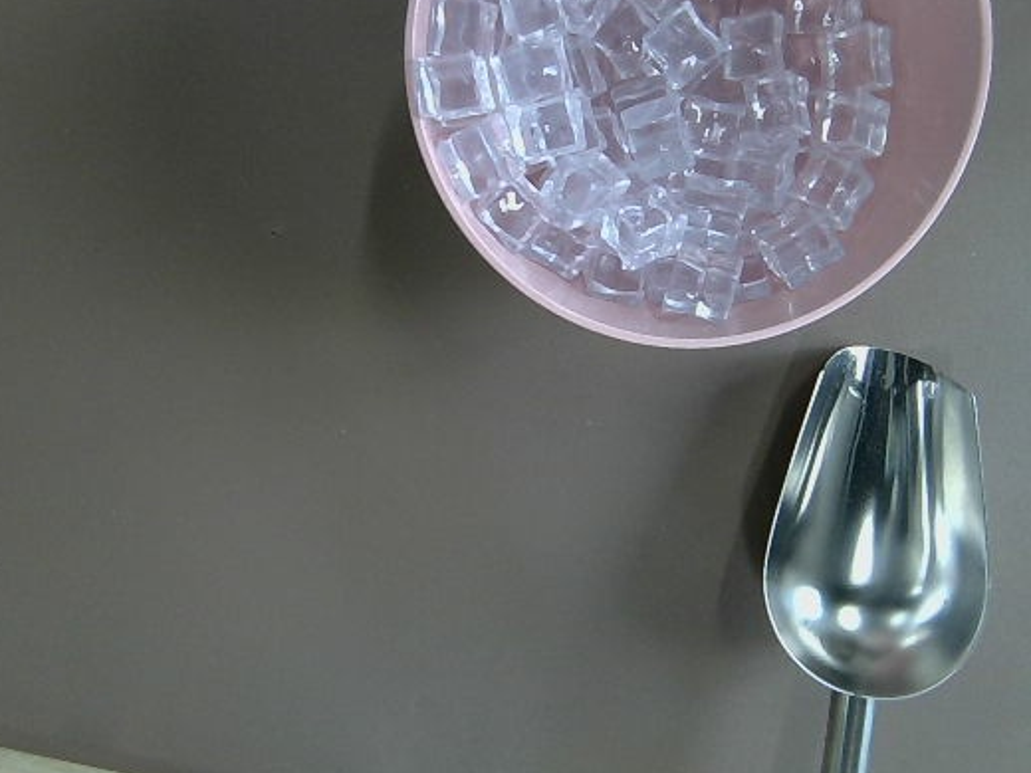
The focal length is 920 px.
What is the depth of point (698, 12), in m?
0.37
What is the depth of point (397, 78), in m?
0.41
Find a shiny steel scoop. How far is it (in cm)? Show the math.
Position in the image: (875, 567)
Endpoints: (764, 578), (986, 578)
Size in the image = 986 - 764 = 222 px
True size ≈ 9.7 cm
Depth = focal length × true size / size in the image = 920 × 9.7 / 222 = 40.2 cm
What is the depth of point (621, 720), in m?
0.44
